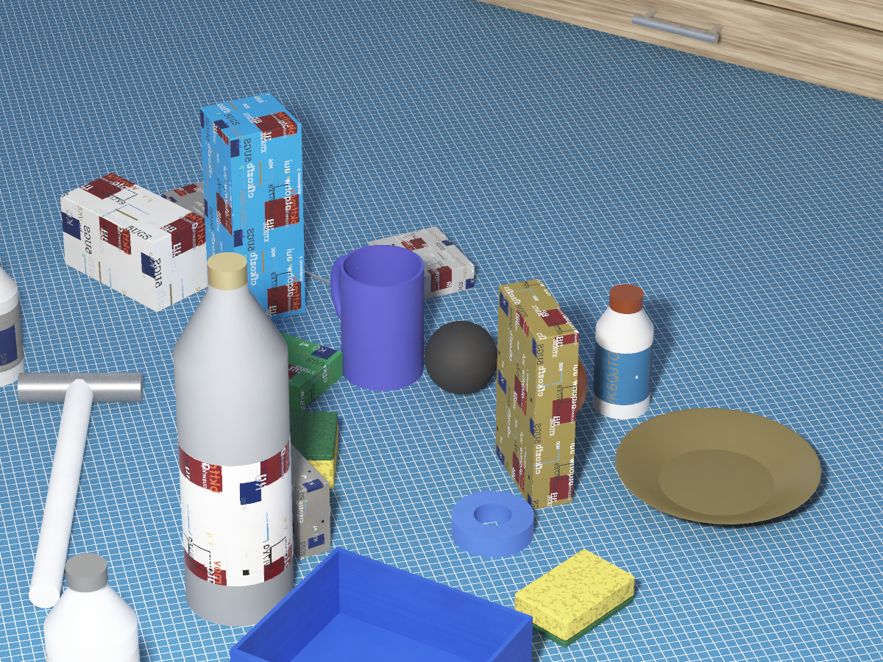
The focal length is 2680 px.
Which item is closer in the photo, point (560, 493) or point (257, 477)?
point (257, 477)

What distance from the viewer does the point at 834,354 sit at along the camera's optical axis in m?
2.499

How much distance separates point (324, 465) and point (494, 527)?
6.45 inches

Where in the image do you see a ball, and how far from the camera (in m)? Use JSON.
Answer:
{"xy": [460, 357], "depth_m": 2.393}

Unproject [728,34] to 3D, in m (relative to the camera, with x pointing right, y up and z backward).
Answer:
(0.321, 0.331, -2.993)

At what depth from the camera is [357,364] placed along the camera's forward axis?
2.433 metres

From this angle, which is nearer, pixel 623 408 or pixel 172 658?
pixel 172 658

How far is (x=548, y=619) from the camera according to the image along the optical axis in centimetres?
212.2

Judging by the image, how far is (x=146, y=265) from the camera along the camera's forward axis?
99.78 inches

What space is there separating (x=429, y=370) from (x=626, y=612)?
354 millimetres

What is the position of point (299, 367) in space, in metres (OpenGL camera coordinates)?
(-0.129, -0.033, -2.422)

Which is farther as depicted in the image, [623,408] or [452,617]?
[623,408]

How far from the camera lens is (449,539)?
2245mm

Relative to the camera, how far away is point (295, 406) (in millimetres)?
2406

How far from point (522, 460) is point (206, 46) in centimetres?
94.2

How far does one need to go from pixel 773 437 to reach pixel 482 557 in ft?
0.990

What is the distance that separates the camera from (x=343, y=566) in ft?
6.980

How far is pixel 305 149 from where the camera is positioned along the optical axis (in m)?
2.838

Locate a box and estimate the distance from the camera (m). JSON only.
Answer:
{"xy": [135, 241], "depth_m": 2.532}
